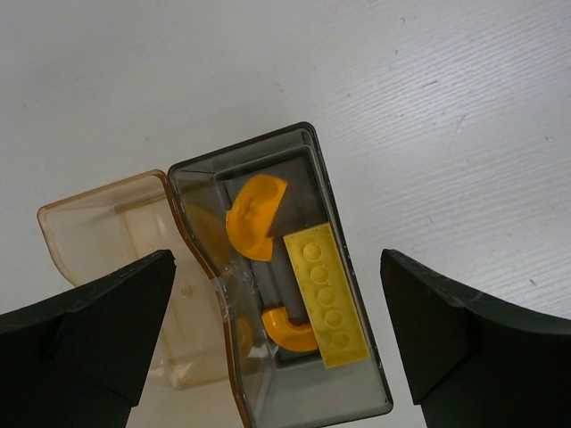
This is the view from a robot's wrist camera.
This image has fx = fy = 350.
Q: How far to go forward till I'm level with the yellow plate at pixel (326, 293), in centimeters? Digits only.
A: 2.5
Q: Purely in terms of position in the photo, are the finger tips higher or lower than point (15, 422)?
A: higher
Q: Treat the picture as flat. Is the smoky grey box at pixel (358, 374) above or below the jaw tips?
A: below
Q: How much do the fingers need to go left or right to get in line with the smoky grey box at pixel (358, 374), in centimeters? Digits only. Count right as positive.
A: 5.0
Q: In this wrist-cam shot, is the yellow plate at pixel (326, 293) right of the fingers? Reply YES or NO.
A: YES
